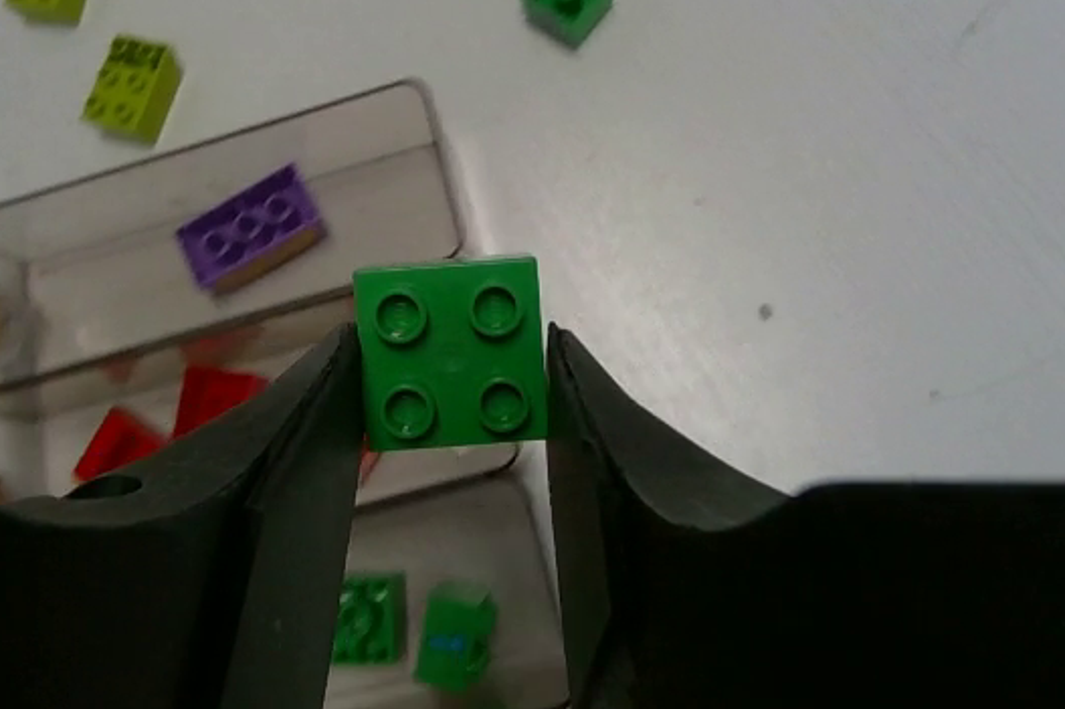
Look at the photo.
Q1. Gust hitting the purple lego located at <251, 235> on its outward-facing side: would it move left or right in the photo?
A1. Right.

Q2. The purple lego located at <251, 235> sits toward which compass direction, east or west, if this photo was taken with the camera level and looking south?
A2. East.

